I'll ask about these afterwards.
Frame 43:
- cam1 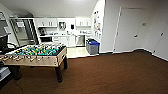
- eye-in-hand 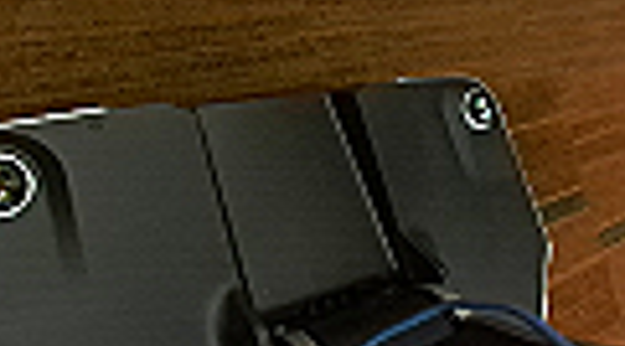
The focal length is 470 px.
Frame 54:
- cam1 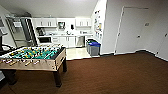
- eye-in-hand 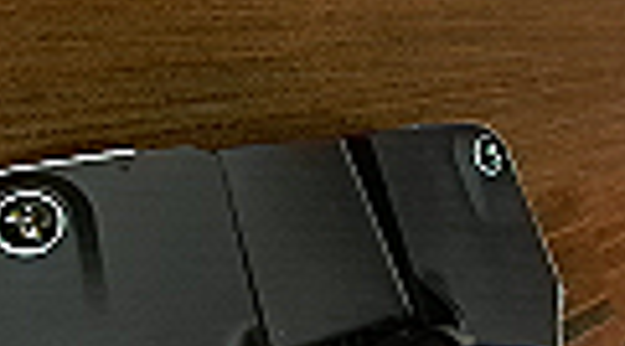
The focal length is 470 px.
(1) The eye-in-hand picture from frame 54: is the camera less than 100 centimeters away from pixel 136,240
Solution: Yes
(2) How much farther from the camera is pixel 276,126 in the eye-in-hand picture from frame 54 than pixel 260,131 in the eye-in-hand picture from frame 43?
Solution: 12.6 centimeters
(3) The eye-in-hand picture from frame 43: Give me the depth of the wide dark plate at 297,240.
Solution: Approximately 51.6 centimeters
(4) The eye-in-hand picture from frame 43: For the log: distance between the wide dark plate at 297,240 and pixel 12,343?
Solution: Approximately 26.5 centimeters
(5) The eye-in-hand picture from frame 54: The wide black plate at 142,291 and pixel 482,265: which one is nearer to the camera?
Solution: The wide black plate at 142,291
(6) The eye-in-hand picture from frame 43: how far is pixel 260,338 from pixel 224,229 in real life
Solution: Approximately 11.0 centimeters
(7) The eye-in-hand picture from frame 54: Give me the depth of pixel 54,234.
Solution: Approximately 42.1 centimeters
